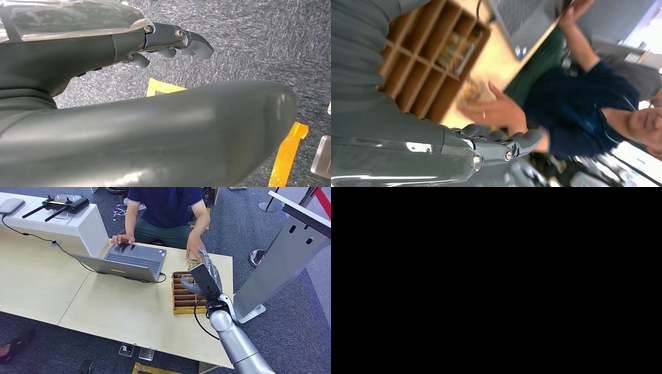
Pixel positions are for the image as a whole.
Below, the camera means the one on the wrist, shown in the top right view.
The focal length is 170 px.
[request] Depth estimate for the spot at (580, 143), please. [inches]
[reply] 23.4in from the camera.
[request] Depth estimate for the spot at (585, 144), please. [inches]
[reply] 23.4in from the camera.
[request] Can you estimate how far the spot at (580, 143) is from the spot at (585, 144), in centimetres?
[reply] Somewhere around 1.5cm.
